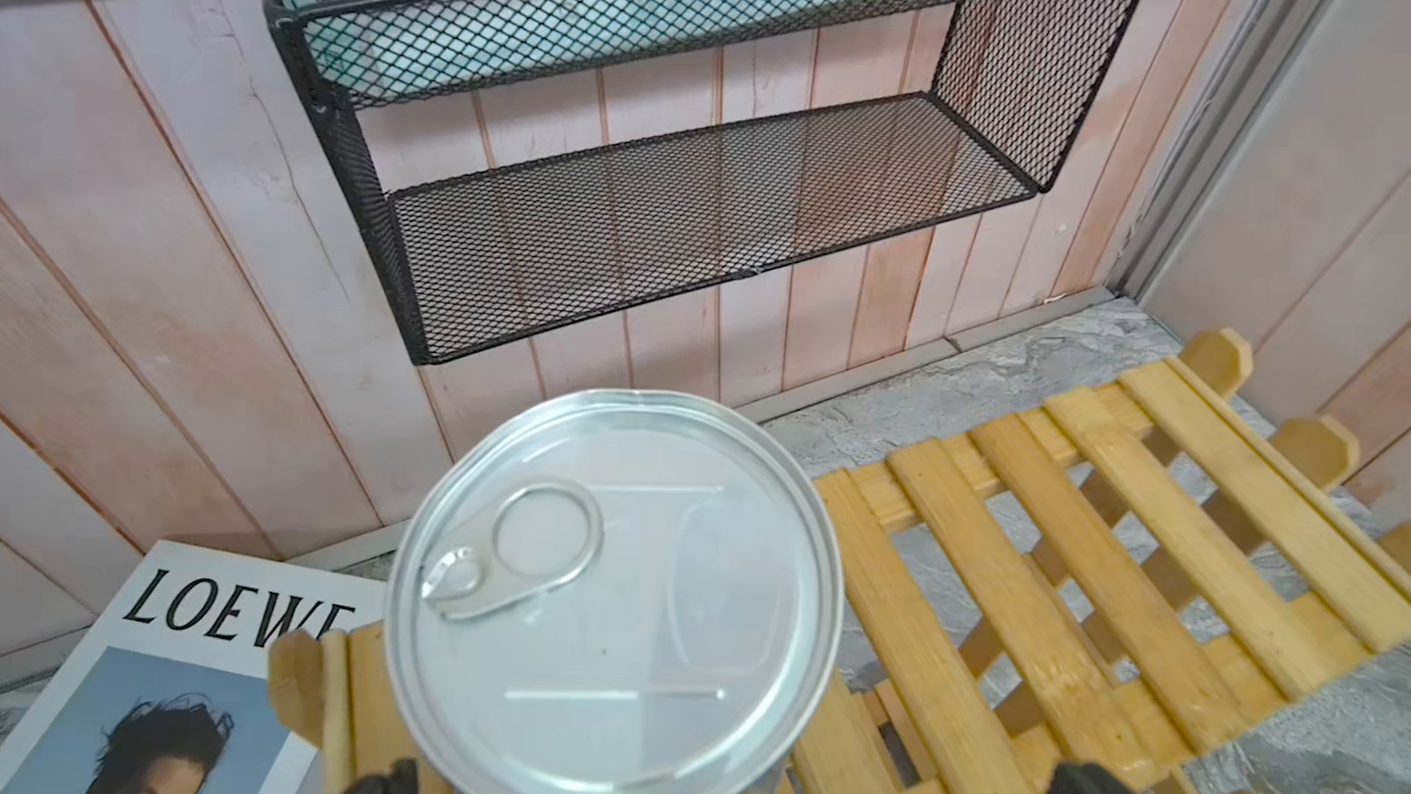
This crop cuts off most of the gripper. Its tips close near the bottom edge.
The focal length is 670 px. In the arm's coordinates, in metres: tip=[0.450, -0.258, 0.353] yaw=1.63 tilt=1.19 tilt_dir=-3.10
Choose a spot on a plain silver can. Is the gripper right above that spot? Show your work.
Plain silver can: pixel (617, 599)
Where the gripper would land: (730, 791)
Offset right in the picture ~ -0.018 m
Offset up in the picture ~ 0.026 m
Picture right, in the arm's axes = (cos(yaw), sin(yaw)) = (cos(1.63), sin(1.63)) = (-0.059, 0.998)
Picture up, in the arm's axes = (-sin(yaw), cos(yaw)) = (-0.998, -0.059)
Move = offset right * picture right + offset up * picture up = -0.018 * (-0.059, 0.998) + 0.026 * (-0.998, -0.059) = (-0.025, -0.019) m
Goal = tip + move = (0.450, -0.258) + (-0.025, -0.019) = (0.425, -0.277) m
Length of the move = sqrt((-0.025)**2 + (-0.019)**2) = 0.031 m
Lined up (within 0.02 m)? 0.031 >= 0.02, so no
